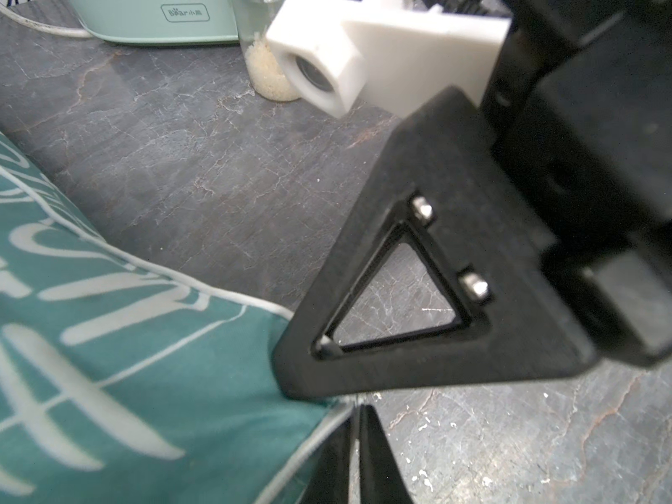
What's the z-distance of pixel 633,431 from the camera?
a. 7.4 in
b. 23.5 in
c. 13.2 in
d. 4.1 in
a.
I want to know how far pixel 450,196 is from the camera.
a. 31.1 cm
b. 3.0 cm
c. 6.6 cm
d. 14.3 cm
c.
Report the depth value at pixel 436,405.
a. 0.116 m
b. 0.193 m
b.
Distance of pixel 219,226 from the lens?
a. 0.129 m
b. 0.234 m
b.
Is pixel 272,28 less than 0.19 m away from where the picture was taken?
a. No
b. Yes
b.
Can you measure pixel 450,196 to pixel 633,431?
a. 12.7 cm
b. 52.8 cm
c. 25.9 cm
c.
